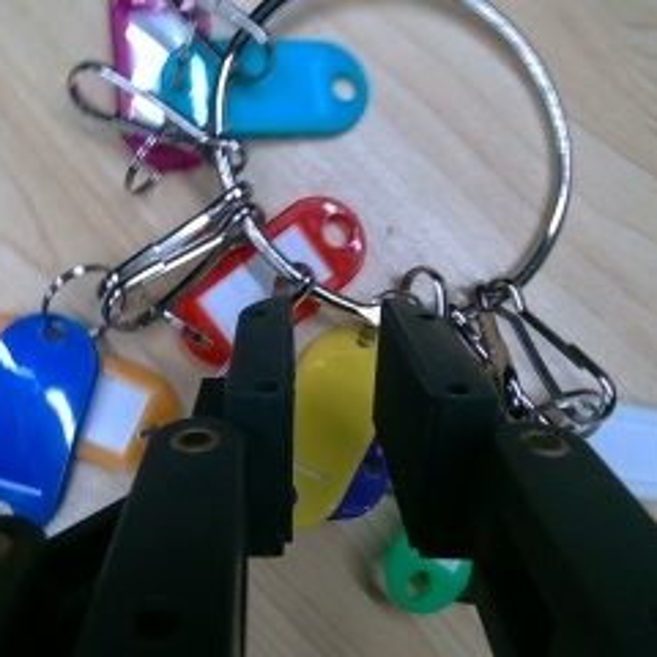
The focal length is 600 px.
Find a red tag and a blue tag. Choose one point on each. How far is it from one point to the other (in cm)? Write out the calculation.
Red tag: at (318, 231), depth ≈ 13.4 cm
Blue tag: at (34, 390), depth ≈ 11.8 cm
Difference in the image plane ≈ 6.7 cm
Depth difference = 13.4 − 11.8 = 1.6 cm
Straight-line distance = √(difference in the image plane² + depth difference²) = √(6.7² + 1.6²) = 6.9 cm
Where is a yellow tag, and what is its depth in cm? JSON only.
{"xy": [338, 362], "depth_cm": 11.4}
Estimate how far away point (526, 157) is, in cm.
15.0
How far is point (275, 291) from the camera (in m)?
0.131
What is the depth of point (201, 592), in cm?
4.8
